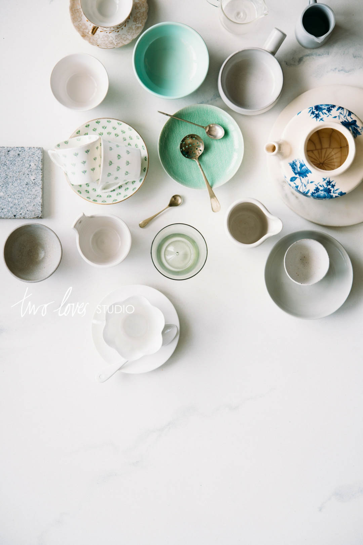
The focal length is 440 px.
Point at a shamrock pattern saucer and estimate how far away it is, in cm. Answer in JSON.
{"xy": [118, 138], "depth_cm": 74.4}
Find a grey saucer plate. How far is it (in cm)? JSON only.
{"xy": [315, 292], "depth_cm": 75.4}
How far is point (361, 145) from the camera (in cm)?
67.4
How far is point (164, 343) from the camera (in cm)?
74.7
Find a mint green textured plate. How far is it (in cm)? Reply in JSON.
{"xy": [213, 152], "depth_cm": 75.3}
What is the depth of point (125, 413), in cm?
77.8
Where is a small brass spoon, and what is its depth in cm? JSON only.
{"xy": [194, 153], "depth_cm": 74.8}
